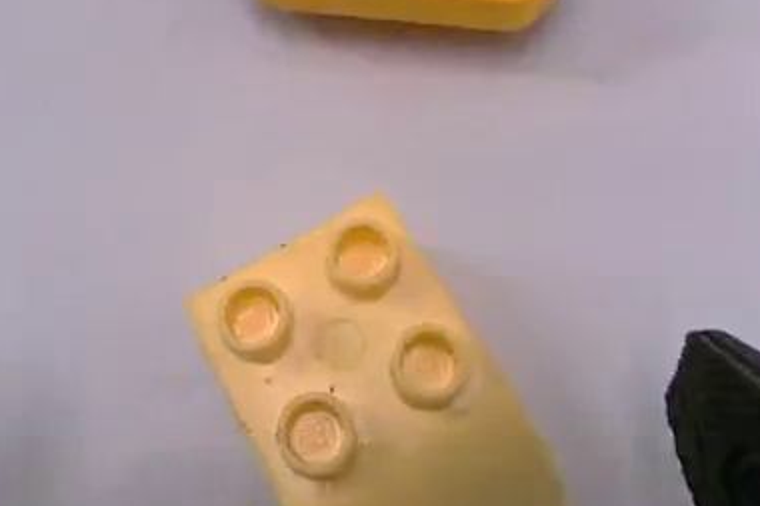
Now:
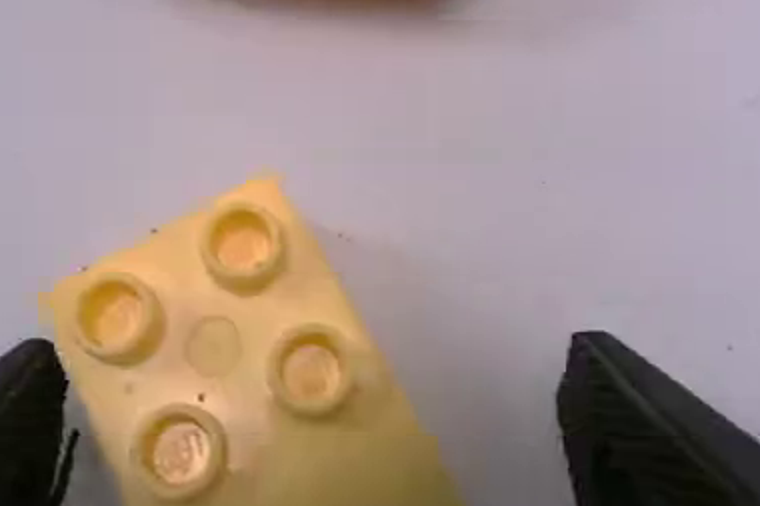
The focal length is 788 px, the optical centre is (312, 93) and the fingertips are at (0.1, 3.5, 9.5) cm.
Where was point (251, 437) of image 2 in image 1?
[378, 423]
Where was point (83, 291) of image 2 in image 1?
[228, 296]
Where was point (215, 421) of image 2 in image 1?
[346, 409]
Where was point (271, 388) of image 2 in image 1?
[393, 381]
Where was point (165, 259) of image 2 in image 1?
[295, 269]
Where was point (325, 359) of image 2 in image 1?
[440, 356]
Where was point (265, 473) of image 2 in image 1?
[391, 455]
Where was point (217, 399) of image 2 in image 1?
[345, 390]
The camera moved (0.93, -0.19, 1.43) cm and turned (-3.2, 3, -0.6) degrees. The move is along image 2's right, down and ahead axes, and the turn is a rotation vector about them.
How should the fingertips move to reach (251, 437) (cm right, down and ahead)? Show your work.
Match in image 1: (378, 423)
Lens distortion: small
Without the rotation = (378, 423) rotated by (3.2, -3, 0.6) degrees = (332, 372)
Shift in x = 332 − 251 = 81 px
Pixels from centre = 332 − 312 = 20 px
Depth = (focal length × move right − pixels from centre × move ahead) / shift = (788 × 0.93 − 20 × 1.43) / 81 = (732.84 − 28.6) / 81 = 704.24 / 81 = 8.7 cm
Right of the camera = (x − centre x) × depth / focal length = (251 − 312) × 8.7 / 788 = -0.7 cm
Down from the camera = (y − centre y) × depth / focal length = (437 − 93) × 8.7 / 788 = 3.8 cm
Offset = (right, down, depth) − fingertips = (-0.7, 3.8, 8.7) − (0.1, 3.5, 9.5) = (-0.8, 0.3, -0.8) cm
Between the fingers? yes
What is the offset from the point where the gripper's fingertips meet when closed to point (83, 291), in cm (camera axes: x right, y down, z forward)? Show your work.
Match in image 1: (228, 296)
Lens distortion: small
Without the rotation = (228, 296) rotated by (3.2, -3, 0.6) degrees = (185, 250)
Shift in x = 185 − 83 = 102 px
Pixels from centre = 185 − 312 = -127 px
Depth = (focal length × move right − pixels from centre × move ahead) / shift = (788 × 0.93 − (-127) × 1.43) / 102 = (732.84 − (-181.61)) / 102 = 914.45 / 102 = 9.0 cm
Right of the camera = (x − centre x) × depth / focal length = (83 − 312) × 9.0 / 788 = -2.6 cm
Down from the camera = (y − centre y) × depth / focal length = (291 − 93) × 9.0 / 788 = 2.3 cm
Offset = (right, down, depth) − fingertips = (-2.6, 2.3, 9.0) − (0.1, 3.5, 9.5) = (-2.7, -1.2, -0.5) cm
Between the fingers? maybe
